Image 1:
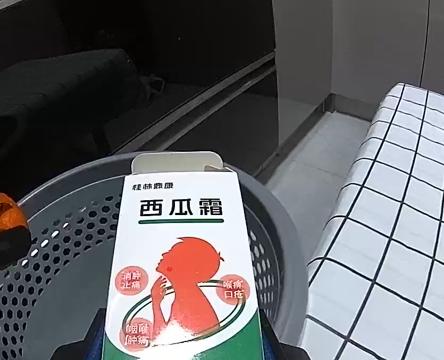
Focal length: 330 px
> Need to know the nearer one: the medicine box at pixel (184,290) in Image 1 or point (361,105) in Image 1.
the medicine box at pixel (184,290) in Image 1
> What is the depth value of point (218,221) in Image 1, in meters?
about 0.124 m
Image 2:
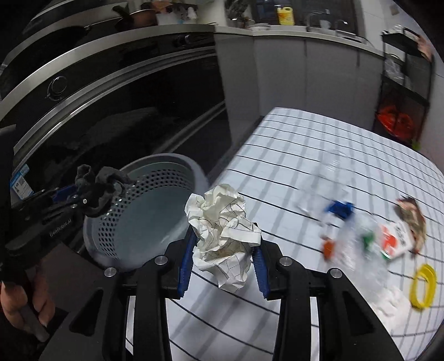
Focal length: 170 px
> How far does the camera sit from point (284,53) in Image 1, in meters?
about 0.804 m
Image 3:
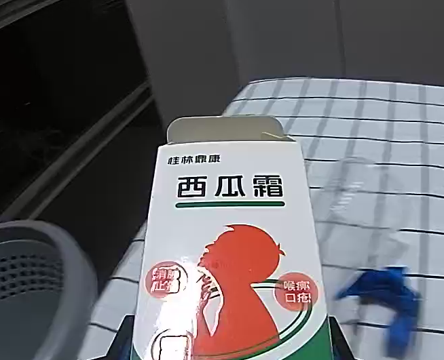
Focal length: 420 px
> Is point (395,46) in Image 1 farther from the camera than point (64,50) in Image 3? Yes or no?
yes
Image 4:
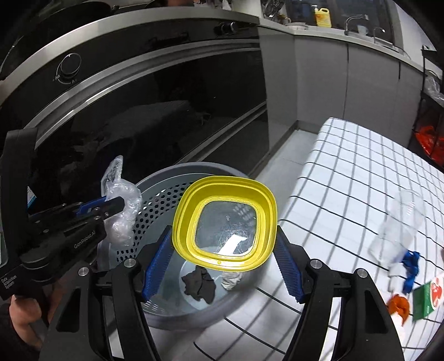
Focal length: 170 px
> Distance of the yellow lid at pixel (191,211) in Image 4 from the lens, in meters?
about 0.129 m
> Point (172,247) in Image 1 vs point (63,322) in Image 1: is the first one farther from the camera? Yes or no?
no
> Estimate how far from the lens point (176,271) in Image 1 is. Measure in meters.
about 0.107 m
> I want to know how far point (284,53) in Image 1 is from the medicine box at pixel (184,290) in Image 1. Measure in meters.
about 0.814 m
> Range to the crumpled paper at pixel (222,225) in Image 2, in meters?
about 0.100 m
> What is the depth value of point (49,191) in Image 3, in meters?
about 0.658 m
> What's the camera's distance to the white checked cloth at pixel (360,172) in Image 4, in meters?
about 0.242 m
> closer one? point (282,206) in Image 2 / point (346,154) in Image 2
point (282,206) in Image 2
